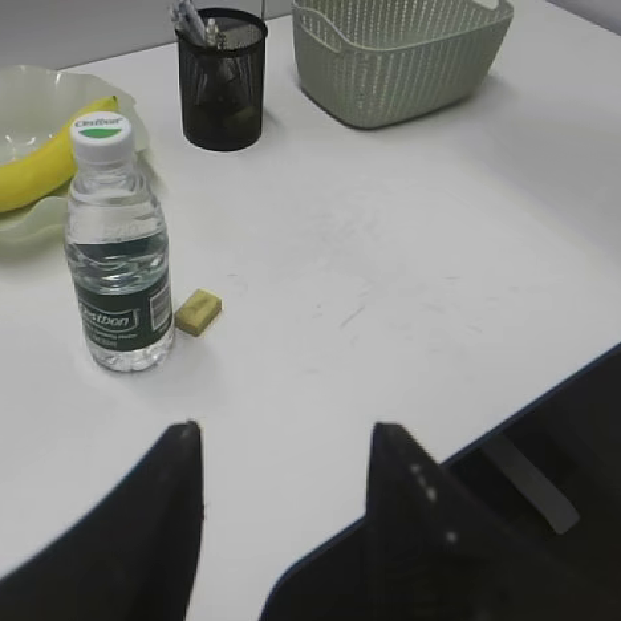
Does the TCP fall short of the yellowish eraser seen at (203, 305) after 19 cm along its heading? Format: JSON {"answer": true}
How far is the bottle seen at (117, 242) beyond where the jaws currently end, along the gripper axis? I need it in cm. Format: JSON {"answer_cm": 24.1}
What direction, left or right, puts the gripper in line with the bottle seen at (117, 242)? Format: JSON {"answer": "left"}
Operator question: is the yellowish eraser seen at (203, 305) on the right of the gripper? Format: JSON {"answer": false}
